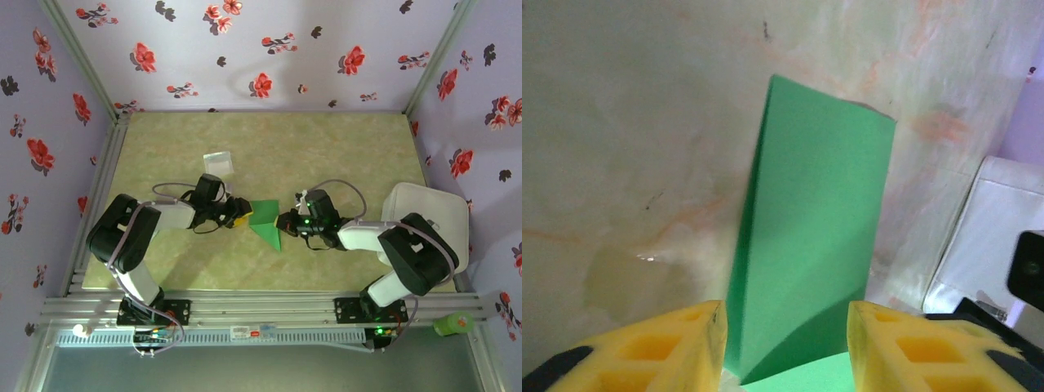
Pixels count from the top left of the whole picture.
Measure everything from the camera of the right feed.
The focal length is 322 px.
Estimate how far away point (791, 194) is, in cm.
11.3
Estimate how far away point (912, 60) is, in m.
0.161
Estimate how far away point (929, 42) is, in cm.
17.1
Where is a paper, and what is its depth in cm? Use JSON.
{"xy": [815, 213], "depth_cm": 12.9}
